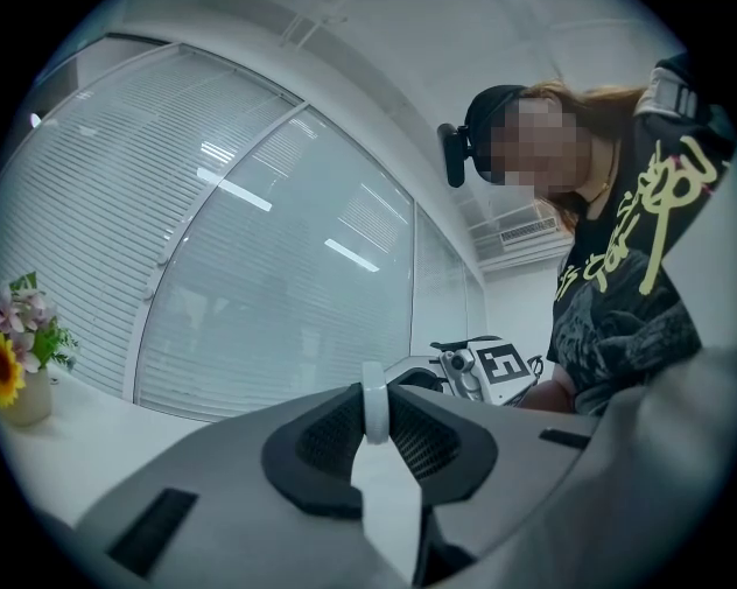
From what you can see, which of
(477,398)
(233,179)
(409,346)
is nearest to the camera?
(477,398)

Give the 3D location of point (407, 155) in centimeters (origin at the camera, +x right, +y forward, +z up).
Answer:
(39.8, 152.0, 143.7)

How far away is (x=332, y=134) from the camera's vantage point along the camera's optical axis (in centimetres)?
86.1

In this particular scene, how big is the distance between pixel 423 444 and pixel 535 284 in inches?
133.65

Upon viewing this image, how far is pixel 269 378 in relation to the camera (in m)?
0.47

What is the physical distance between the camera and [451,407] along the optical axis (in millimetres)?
70

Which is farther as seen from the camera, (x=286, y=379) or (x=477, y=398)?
(x=286, y=379)

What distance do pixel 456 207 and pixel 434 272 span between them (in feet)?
5.73

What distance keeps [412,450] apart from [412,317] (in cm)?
98.7

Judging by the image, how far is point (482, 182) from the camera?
1.92m

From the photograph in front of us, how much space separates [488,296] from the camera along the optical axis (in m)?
2.63

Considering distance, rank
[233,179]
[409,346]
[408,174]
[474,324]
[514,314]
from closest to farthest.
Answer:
[233,179]
[409,346]
[408,174]
[474,324]
[514,314]

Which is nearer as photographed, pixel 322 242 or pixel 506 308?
pixel 322 242

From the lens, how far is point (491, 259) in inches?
102.25

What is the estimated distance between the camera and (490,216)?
230.0cm

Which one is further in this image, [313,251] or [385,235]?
[385,235]

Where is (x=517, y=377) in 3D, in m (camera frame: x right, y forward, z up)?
(0.166, 0.151, -0.093)

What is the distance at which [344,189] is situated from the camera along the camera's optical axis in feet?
2.76

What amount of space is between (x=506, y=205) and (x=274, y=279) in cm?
307.9

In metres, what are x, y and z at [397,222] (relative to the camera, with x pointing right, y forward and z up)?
(0.190, 1.121, 0.485)

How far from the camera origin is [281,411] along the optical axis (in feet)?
0.22

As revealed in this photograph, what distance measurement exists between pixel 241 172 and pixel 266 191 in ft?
0.41

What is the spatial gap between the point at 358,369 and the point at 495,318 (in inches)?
106.24
